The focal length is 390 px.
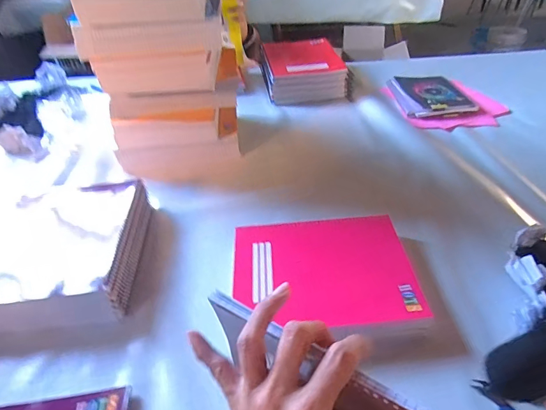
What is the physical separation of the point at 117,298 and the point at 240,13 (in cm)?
103.1

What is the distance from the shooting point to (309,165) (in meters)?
0.81

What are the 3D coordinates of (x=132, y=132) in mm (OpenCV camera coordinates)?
(-272, -141, 775)

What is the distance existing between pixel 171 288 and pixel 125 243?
96 millimetres

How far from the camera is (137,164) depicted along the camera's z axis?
0.80 m

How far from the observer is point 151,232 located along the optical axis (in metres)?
0.68

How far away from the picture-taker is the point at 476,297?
52.4cm

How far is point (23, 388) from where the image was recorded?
1.524 ft

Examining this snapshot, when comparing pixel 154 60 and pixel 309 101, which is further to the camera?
pixel 309 101

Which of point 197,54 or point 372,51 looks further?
point 372,51

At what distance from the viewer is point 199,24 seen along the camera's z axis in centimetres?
68.3

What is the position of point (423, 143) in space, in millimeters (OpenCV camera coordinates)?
(323, -132, 815)

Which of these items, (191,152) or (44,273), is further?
(191,152)

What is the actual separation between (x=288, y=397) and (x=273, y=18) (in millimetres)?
2236

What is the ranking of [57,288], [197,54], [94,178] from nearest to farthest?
[57,288]
[197,54]
[94,178]

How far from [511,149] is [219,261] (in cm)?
74.2

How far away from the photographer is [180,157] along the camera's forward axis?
0.81m

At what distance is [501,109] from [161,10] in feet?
2.63

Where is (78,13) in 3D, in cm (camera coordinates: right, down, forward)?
(-31.1, -30.7, 64.5)

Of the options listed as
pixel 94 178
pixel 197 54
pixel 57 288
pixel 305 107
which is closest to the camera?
pixel 57 288

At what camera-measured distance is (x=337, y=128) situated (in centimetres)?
92.9

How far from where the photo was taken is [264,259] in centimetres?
56.6

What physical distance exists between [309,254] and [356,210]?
0.569 ft
